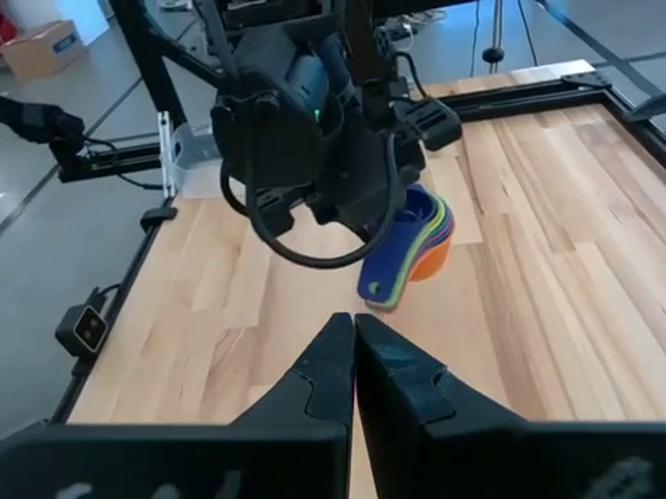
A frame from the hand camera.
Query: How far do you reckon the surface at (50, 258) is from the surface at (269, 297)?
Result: approximately 2.14 m
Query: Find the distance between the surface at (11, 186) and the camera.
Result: approximately 2.90 m
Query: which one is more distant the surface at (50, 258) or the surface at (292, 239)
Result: the surface at (50, 258)
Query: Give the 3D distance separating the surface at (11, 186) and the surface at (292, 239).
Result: approximately 3.12 m
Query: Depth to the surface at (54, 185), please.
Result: approximately 2.80 m
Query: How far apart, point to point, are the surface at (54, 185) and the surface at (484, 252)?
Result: approximately 3.02 m
